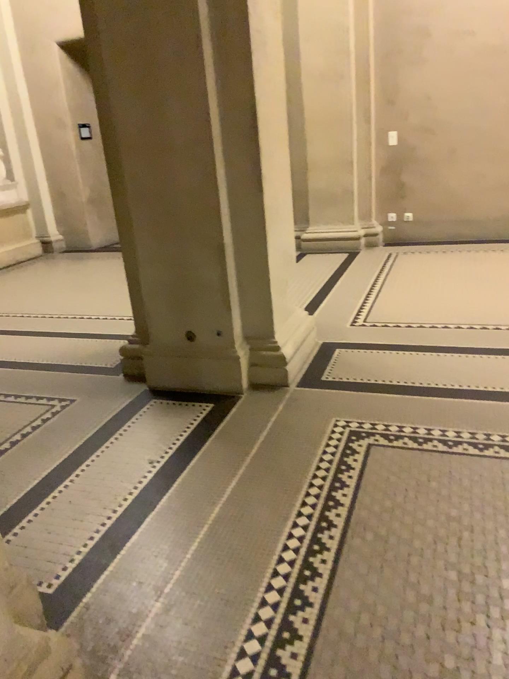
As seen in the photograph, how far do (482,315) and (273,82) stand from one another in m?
2.14

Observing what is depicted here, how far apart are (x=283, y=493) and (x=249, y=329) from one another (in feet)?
3.78

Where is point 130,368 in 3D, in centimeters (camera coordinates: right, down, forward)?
(-76, 23, 348)

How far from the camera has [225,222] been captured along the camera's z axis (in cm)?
297

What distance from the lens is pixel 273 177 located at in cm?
305

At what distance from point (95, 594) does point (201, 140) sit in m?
2.05

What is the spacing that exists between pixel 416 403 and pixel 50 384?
221cm

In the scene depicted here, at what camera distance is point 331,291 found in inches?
189

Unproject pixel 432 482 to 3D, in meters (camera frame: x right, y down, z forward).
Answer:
(0.70, 0.59, 2.21)

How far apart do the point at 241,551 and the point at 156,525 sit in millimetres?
369

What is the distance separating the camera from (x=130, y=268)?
3.17 metres

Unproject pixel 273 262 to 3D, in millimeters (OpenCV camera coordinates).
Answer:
(110, -388, 3141)

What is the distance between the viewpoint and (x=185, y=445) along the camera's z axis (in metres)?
2.64

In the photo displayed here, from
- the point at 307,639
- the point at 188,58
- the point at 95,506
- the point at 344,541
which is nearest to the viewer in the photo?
the point at 307,639

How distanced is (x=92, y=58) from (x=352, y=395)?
2303 mm

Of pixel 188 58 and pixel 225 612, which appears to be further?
pixel 188 58

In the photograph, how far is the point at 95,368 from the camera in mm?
3711

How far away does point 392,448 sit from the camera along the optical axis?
247 centimetres

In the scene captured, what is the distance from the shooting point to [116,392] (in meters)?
3.33

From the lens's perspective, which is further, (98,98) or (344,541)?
(98,98)

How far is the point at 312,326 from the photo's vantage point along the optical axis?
3709 mm

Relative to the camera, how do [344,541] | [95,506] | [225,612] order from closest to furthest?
[225,612], [344,541], [95,506]

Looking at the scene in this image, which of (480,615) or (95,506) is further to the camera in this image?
(95,506)
